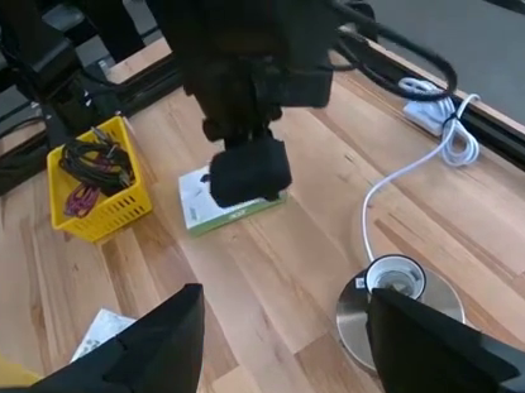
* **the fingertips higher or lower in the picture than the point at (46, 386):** higher
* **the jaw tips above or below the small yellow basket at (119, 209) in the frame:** below
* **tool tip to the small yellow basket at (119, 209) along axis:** 36.5 cm
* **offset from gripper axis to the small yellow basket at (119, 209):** left 16.8 cm, down 9.1 cm
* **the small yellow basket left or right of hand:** left
